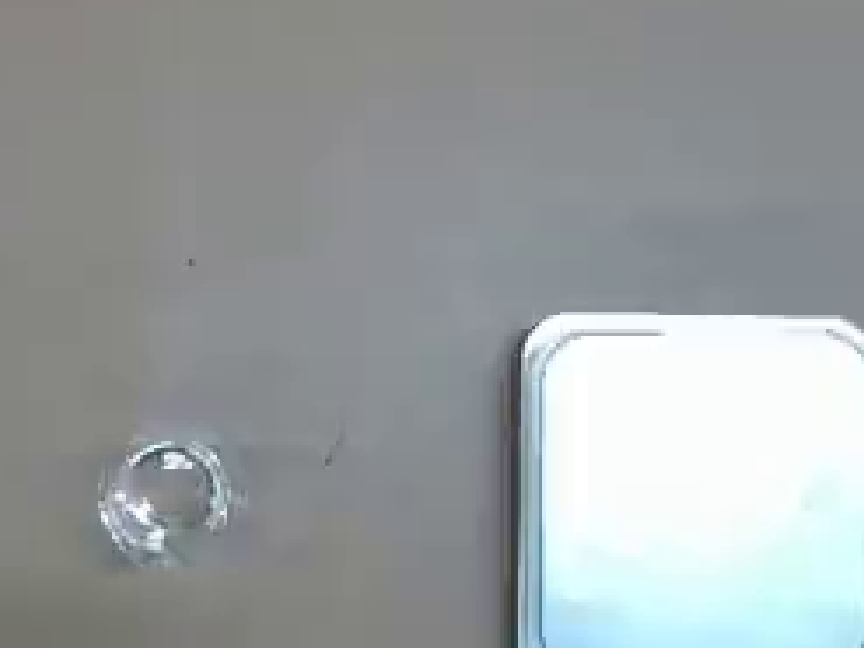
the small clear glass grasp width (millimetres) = 59
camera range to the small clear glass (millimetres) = 573
